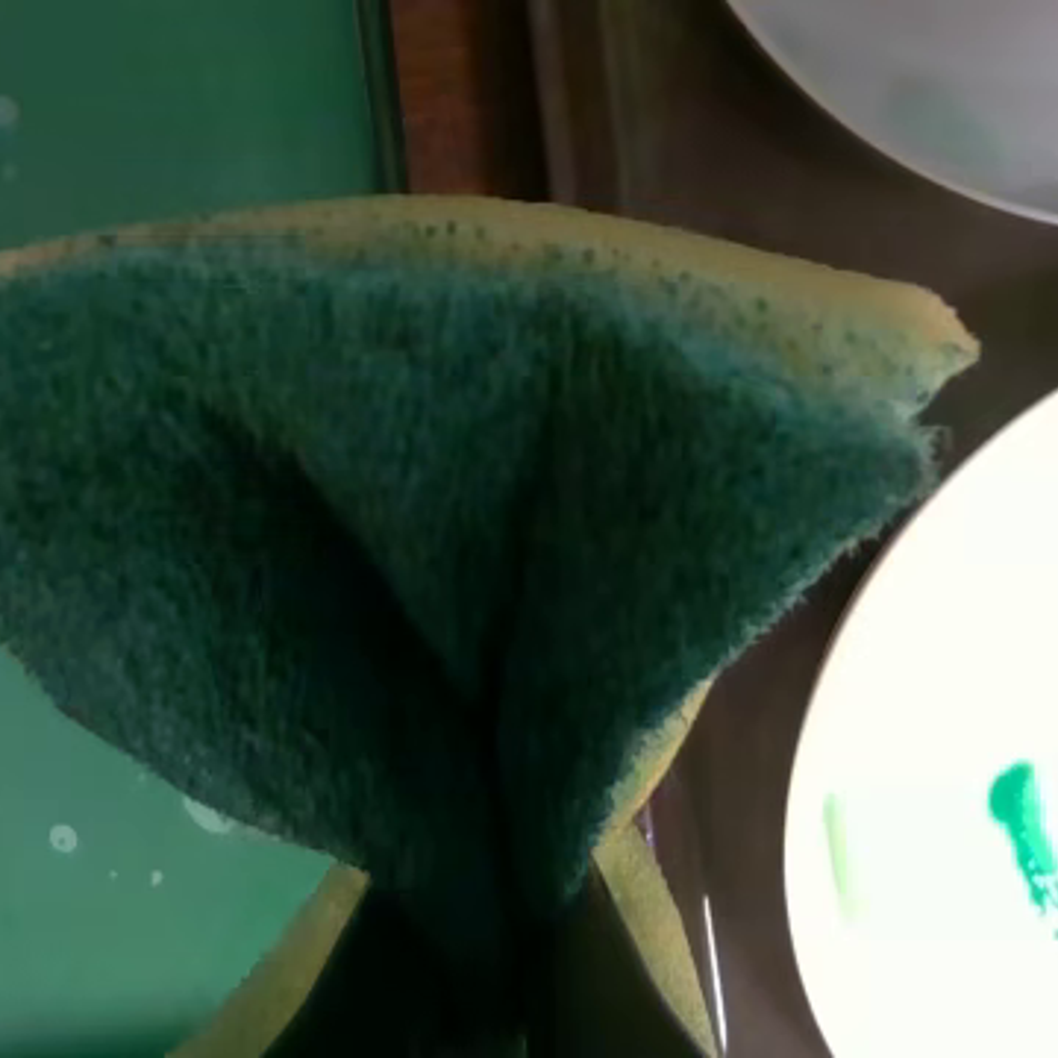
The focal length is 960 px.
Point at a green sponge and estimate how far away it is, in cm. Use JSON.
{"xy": [407, 465], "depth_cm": 6.6}
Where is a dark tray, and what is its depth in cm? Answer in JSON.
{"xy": [692, 145], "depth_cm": 17.8}
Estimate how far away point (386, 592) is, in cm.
7.1
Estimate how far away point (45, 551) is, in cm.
6.8
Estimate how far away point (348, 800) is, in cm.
7.0
